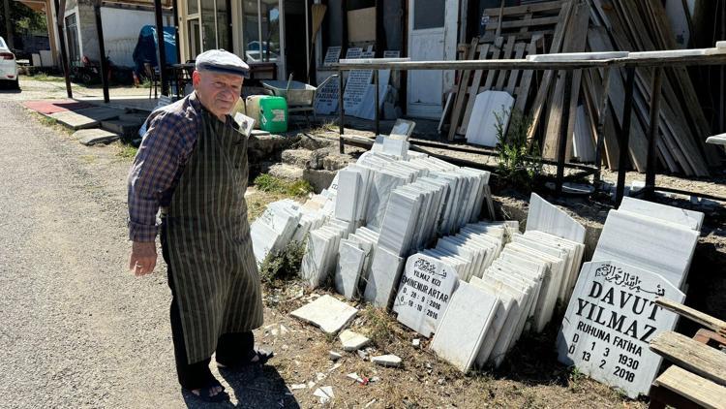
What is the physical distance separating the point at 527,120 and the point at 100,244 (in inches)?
158

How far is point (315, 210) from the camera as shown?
15.3ft

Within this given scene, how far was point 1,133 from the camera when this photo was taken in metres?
9.94

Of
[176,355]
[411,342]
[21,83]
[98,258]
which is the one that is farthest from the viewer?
[21,83]

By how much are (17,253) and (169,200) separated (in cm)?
301

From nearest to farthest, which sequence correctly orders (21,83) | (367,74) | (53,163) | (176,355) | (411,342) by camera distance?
(176,355), (411,342), (53,163), (367,74), (21,83)

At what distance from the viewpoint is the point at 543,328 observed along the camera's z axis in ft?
10.5

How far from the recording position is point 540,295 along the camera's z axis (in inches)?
123

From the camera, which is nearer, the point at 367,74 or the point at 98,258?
the point at 98,258

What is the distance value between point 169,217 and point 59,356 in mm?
1346

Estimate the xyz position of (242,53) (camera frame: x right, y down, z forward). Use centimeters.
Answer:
(-296, -370, 1227)

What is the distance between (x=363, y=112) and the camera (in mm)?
8805

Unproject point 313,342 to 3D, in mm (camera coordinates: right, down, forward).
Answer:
(-317, 877, 3176)

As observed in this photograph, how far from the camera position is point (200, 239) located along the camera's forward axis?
242cm

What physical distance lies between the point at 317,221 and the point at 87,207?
10.3 feet

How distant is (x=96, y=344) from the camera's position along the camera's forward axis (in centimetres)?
310

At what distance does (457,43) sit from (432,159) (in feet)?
12.3

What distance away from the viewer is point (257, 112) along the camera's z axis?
23.9 feet

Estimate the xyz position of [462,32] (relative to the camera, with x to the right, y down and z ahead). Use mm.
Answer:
(1484, -2570, 7469)

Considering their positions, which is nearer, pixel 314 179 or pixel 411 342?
pixel 411 342

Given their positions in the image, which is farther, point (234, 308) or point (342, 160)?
point (342, 160)

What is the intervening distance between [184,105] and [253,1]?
35.0 feet

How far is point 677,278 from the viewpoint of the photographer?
279cm
